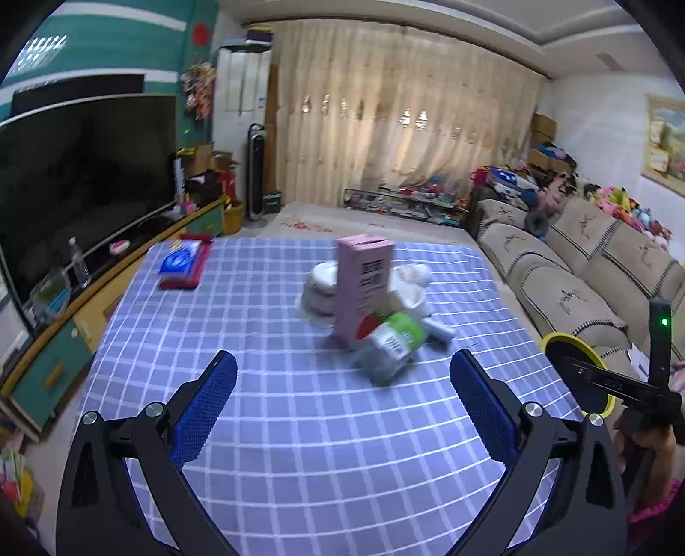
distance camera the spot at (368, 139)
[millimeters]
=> about 2486 mm
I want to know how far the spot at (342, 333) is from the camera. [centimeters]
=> about 29.6 cm
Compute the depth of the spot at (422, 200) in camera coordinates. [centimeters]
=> about 244.8 cm
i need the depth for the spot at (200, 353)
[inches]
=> about 10.0 in
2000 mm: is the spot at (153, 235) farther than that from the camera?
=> no
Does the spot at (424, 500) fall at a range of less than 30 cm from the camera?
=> yes
